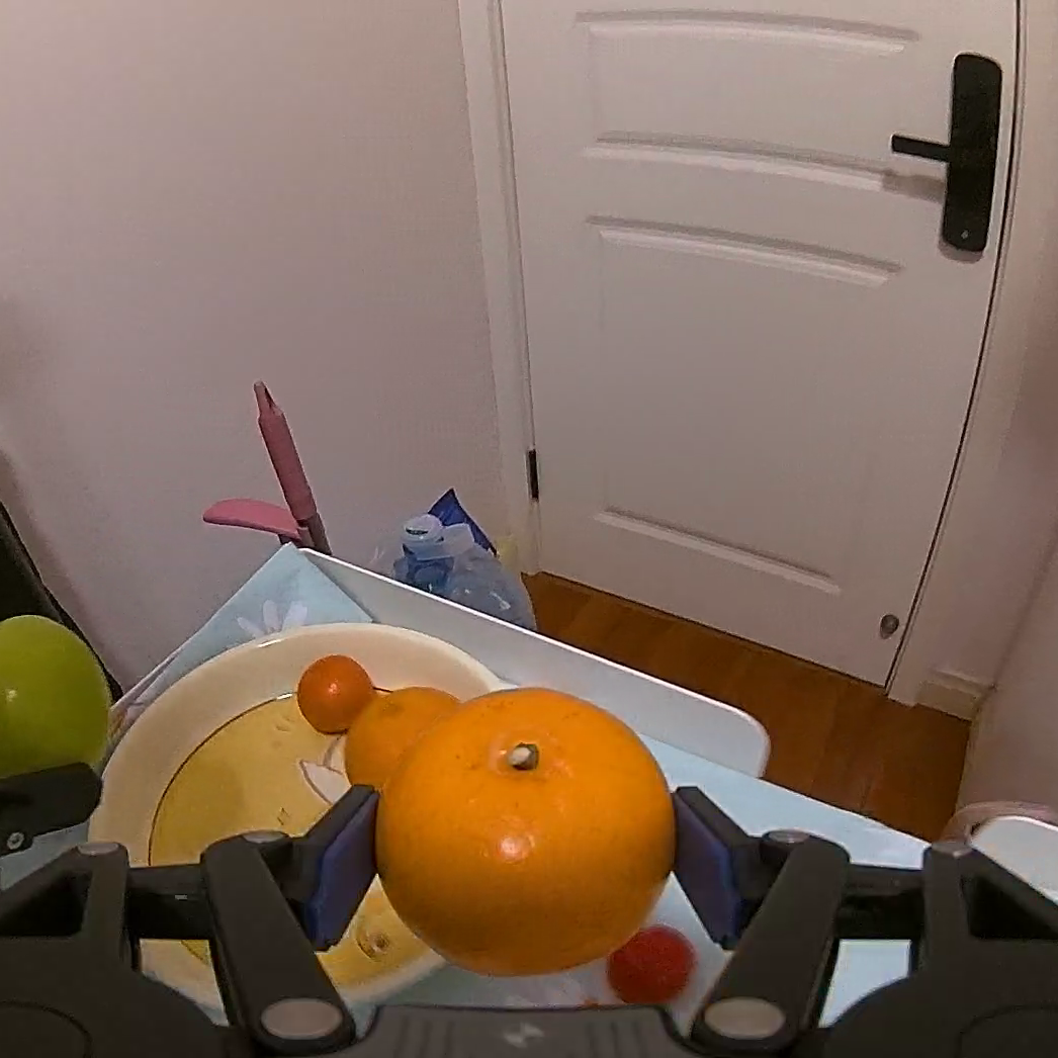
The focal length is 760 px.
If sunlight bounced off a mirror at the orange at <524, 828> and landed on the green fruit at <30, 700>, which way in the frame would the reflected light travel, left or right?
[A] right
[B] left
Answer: B
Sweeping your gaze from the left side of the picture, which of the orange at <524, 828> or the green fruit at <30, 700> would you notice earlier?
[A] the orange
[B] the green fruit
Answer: B
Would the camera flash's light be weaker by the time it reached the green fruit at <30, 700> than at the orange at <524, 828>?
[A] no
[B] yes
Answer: B
